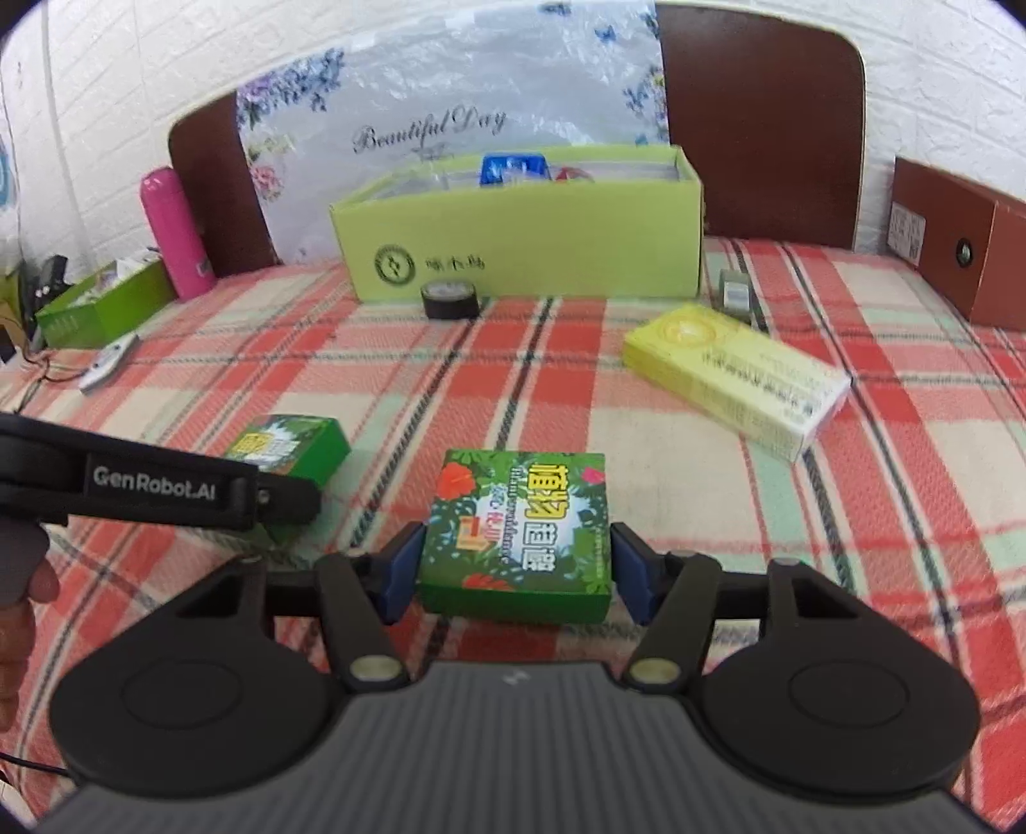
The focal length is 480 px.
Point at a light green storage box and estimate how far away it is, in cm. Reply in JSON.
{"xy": [610, 238], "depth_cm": 30.2}
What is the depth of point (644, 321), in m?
0.308
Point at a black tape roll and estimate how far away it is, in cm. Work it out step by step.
Location: (447, 299)
Edge pixels: (422, 300), (478, 300)
Size in pixels = 478 − 422 = 56 px
True size ≈ 4.0 cm
Depth = focal length × true size / size in pixels = 480 × 4.0 / 56 = 34.3 cm
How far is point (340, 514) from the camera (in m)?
0.208
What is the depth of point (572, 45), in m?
0.339
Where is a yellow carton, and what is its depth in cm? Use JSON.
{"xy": [760, 386], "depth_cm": 21.5}
